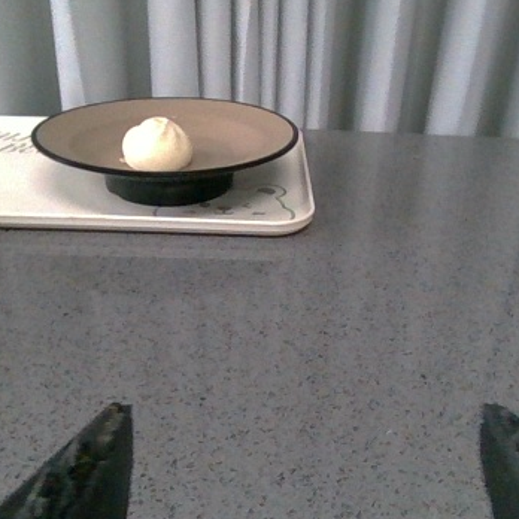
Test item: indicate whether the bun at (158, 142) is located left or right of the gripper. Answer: left
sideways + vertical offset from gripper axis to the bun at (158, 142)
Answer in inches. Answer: left 3.2, then down 2.7
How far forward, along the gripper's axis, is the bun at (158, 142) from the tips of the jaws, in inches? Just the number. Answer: 15.7
